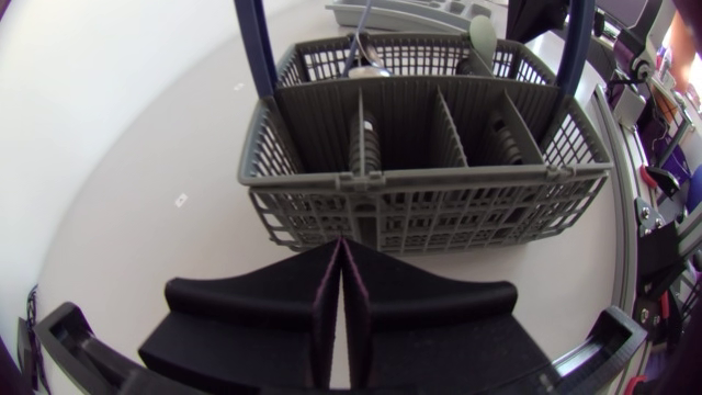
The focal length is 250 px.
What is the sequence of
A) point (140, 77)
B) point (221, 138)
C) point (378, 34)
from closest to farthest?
point (378, 34)
point (221, 138)
point (140, 77)

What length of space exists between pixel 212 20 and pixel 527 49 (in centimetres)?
70.5

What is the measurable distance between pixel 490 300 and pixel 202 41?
742 mm

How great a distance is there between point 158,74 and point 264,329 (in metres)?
0.669

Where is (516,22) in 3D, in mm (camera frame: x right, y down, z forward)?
(177, -158, 167)

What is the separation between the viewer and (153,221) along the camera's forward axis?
255 mm

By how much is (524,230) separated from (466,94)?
116 mm

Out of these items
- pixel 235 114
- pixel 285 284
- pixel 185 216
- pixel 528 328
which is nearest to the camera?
pixel 285 284

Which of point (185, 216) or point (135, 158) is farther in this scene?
point (135, 158)

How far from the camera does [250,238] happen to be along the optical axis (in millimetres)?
224

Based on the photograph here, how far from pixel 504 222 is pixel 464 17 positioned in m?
0.474

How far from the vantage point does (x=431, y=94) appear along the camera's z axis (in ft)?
0.551

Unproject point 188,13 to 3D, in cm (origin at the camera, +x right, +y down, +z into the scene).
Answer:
(-39.1, -42.4, 44.3)

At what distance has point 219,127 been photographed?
1.102 ft

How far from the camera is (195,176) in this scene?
0.940 feet

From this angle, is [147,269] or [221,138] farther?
[221,138]

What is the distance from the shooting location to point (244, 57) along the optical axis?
47.8 cm

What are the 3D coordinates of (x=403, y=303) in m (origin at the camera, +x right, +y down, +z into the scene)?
(0.011, 0.023, 0.041)

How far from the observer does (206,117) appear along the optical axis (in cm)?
36.0

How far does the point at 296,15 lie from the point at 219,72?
0.327m

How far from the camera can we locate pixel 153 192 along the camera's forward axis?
0.284 m

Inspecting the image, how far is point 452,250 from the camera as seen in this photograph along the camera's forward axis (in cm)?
17.7

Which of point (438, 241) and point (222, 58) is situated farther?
point (222, 58)
